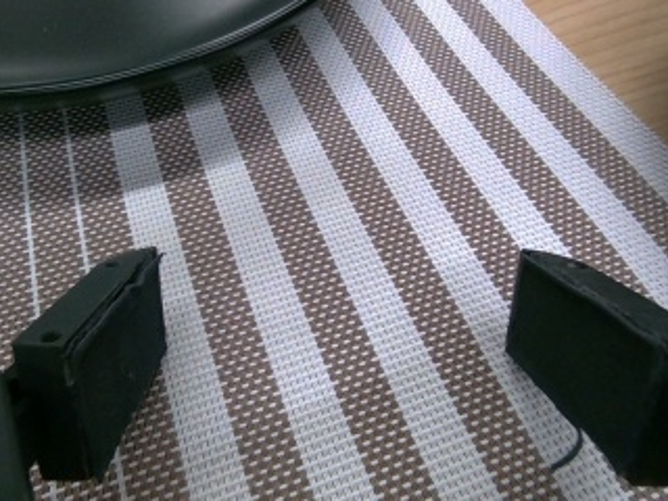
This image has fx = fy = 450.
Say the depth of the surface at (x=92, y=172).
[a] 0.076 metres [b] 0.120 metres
b

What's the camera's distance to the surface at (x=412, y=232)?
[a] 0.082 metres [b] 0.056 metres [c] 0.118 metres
c

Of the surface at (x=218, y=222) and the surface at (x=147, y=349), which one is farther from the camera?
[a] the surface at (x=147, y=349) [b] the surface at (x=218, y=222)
b

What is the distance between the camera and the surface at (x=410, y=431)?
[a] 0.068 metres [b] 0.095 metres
b

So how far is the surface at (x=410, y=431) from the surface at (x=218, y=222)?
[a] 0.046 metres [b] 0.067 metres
b

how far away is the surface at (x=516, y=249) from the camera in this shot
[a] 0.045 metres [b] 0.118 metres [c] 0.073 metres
b

